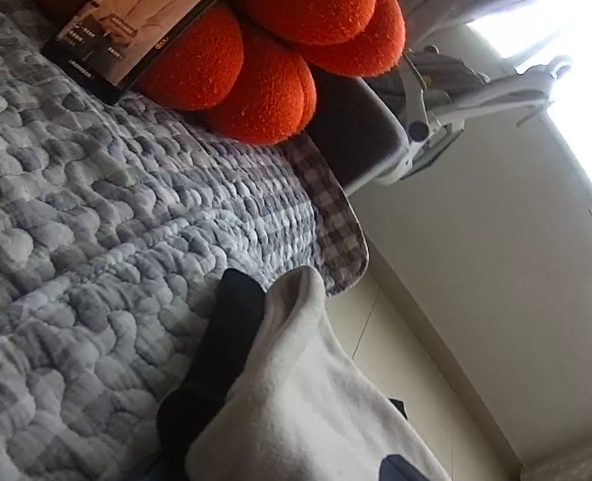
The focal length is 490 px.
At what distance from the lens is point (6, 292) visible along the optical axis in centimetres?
16.4

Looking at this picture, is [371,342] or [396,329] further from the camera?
[396,329]

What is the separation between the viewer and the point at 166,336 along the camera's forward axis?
0.20 meters

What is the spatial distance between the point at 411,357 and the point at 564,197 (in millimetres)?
1040

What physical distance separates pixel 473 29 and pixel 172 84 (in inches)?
81.09

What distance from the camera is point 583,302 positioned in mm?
2062

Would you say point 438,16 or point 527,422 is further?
point 527,422

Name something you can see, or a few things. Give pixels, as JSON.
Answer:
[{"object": "garment", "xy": [314, 431]}]

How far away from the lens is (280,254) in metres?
0.49

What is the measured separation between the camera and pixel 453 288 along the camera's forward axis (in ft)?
7.33

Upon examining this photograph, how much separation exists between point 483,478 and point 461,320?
749 millimetres

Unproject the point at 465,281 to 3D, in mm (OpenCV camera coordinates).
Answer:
(795, 170, 2210)

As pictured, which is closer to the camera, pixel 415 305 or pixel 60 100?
pixel 60 100

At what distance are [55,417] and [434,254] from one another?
2220 mm

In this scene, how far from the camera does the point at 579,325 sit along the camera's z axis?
2.08 meters

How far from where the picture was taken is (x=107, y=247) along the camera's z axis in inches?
9.08

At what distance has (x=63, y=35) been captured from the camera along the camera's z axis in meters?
0.32

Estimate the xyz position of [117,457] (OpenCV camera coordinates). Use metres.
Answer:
(-0.058, 0.068, 0.139)
